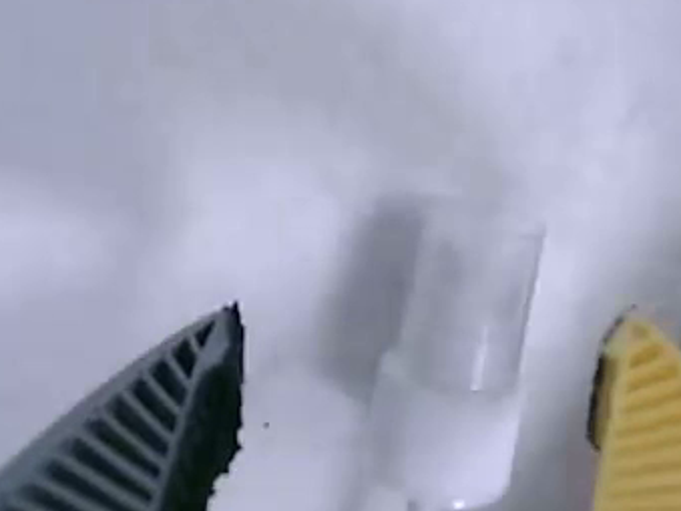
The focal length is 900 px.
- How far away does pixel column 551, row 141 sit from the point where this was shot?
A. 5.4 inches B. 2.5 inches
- A. 5.4 inches
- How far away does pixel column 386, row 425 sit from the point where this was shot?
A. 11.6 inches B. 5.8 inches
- B. 5.8 inches
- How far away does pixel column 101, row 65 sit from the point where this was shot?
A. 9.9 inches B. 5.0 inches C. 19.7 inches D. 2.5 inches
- B. 5.0 inches
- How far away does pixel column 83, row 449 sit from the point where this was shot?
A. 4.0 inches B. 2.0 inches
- A. 4.0 inches
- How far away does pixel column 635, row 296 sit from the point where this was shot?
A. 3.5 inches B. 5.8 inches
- B. 5.8 inches
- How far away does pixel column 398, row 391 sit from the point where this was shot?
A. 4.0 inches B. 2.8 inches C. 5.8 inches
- C. 5.8 inches
